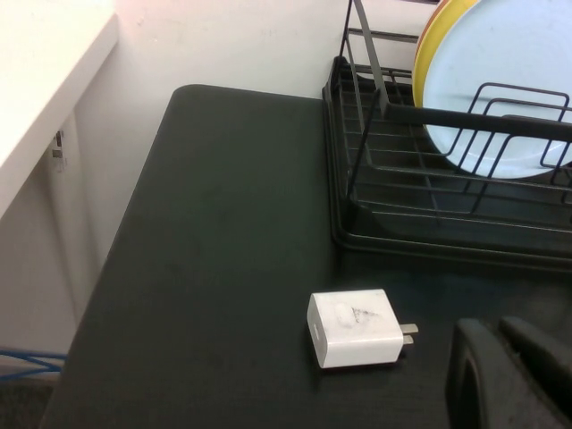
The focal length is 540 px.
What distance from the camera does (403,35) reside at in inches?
25.48

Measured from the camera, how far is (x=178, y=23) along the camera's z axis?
64.2 centimetres

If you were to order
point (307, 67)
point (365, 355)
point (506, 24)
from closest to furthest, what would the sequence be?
point (365, 355)
point (506, 24)
point (307, 67)

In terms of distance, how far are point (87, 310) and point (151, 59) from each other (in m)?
0.39

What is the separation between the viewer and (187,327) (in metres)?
0.38

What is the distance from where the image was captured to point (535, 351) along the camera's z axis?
0.311ft

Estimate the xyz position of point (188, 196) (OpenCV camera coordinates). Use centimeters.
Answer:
(-8.7, -2.4, 50.0)

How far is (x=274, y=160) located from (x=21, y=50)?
0.985 ft

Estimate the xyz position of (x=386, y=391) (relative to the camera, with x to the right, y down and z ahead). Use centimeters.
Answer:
(6.8, 11.1, 35.5)

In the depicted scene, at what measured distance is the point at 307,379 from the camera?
356 mm

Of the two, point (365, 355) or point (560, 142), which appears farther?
point (560, 142)

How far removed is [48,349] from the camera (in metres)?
0.98

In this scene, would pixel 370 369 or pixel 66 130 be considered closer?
pixel 370 369

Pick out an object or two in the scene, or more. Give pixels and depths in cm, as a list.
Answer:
- plate [500, 88]: 50.5 cm
- white charger [355, 328]: 35.8 cm

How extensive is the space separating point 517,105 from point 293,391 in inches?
13.64

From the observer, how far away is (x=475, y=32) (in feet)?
1.58

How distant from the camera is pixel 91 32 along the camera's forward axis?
629 millimetres

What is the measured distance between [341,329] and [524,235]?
8.57 inches
